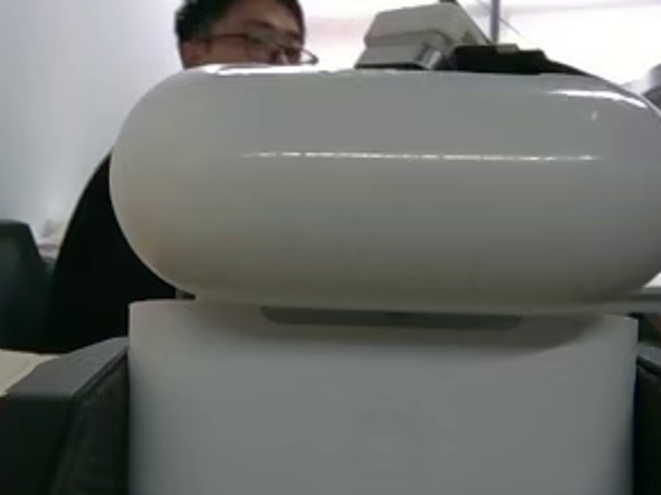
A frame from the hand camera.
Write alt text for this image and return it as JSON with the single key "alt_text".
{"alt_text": "Close-up of a shiny white rounded object above a pale flat surface, with a person in glasses partly hidden in the background"}
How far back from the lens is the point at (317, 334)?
~3.4in
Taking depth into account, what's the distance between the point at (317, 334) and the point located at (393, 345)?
~0.3in
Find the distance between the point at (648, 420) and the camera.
~3.5in
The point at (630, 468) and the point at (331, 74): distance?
~1.9in
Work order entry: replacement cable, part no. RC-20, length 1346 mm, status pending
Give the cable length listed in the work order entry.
1346 mm
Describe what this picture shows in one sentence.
A glossy white object with rounded ends sits close to the camera above a pale, flat-faced piece between dark gripper parts, with a person wearing glasses partly visible behind it.
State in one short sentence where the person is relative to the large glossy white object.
The person is behind the glossy white object, towards the left.
